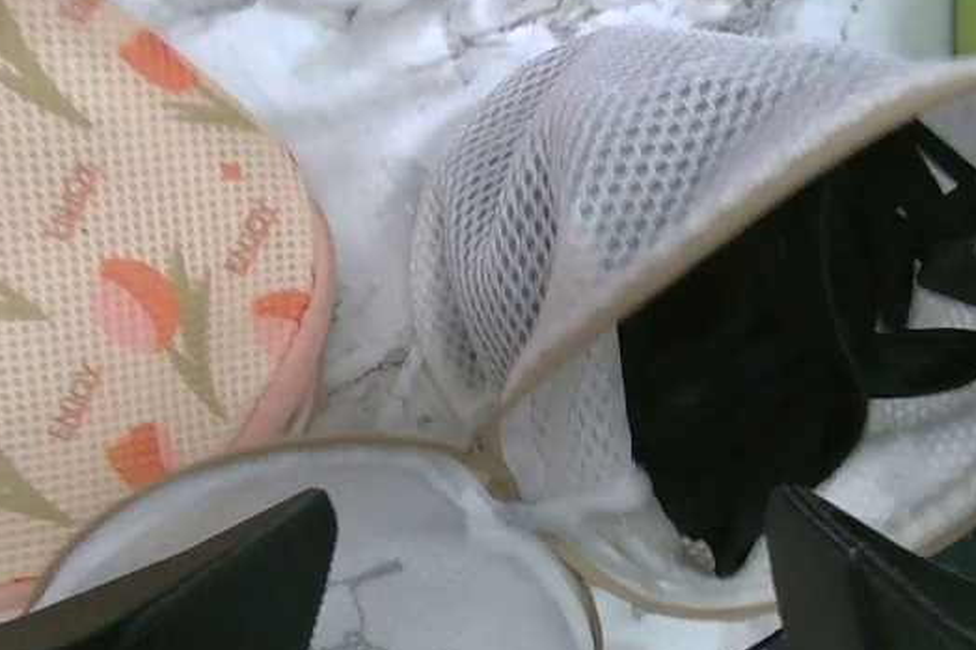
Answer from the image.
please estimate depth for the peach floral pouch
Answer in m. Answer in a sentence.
The peach floral pouch sits 0.219 m from the camera.
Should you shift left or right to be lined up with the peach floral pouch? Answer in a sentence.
Relative to my fingers, the peach floral pouch is on my left.
